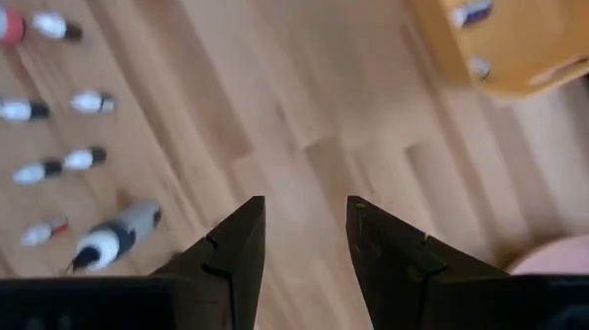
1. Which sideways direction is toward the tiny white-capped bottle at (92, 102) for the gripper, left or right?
left
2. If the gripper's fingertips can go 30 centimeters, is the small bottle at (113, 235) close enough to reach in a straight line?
yep
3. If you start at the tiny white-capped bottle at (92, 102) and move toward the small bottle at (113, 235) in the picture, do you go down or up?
down
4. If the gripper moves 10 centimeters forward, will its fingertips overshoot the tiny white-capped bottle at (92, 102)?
nope
